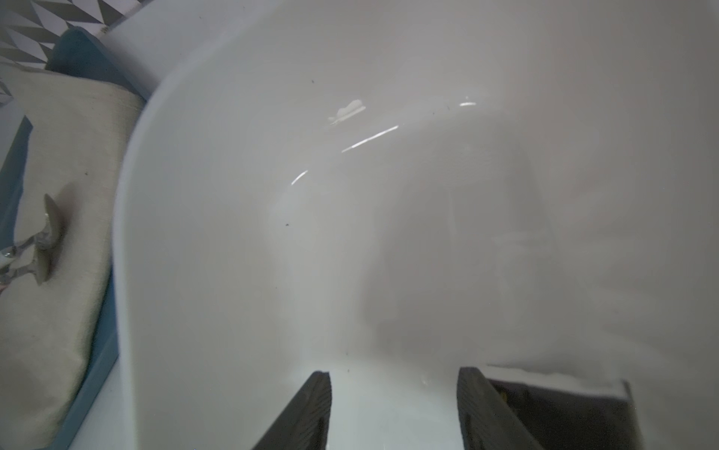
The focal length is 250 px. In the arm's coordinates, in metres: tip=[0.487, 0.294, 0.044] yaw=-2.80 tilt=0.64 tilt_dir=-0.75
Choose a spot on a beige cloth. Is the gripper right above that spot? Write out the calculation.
Beige cloth: at (81, 113)
Spot straight below the gripper: (397, 354)
Gap right in the image: about -0.223 m
Gap up in the image: about 0.135 m
Image right, in the arm's axes = (cos(yaw), sin(yaw)) = (cos(-2.80), sin(-2.80)) = (-0.942, -0.335)
Image up, in the arm's axes = (-sin(yaw), cos(yaw)) = (0.335, -0.942)
Move = gap right * image right + gap up * image up = -0.223 * (-0.942, -0.335) + 0.135 * (0.335, -0.942) = (0.255, -0.052) m
Target = tip + move = (0.487, 0.294) + (0.255, -0.052) = (0.742, 0.242) m
Distance to move = sqrt(0.255^2 + (-0.052)^2) = 0.260 m
Lined up (within 0.02 m)? 0.260 >= 0.02, so no
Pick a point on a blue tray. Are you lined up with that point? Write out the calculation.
Blue tray: at (81, 58)
Spot straight below the gripper: (397, 354)
Gap right in the image: about -0.259 m
Gap up in the image: about 0.191 m
Image right, in the arm's axes = (cos(yaw), sin(yaw)) = (cos(-2.80), sin(-2.80)) = (-0.942, -0.335)
Image up, in the arm's axes = (-sin(yaw), cos(yaw)) = (0.335, -0.942)
Move = gap right * image right + gap up * image up = -0.259 * (-0.942, -0.335) + 0.191 * (0.335, -0.942) = (0.308, -0.093) m
Target = tip + move = (0.487, 0.294) + (0.308, -0.093) = (0.795, 0.201) m
Distance to move = sqrt(0.308^2 + (-0.093)^2) = 0.322 m
Lined up (within 0.02 m)? 0.322 >= 0.02, so no
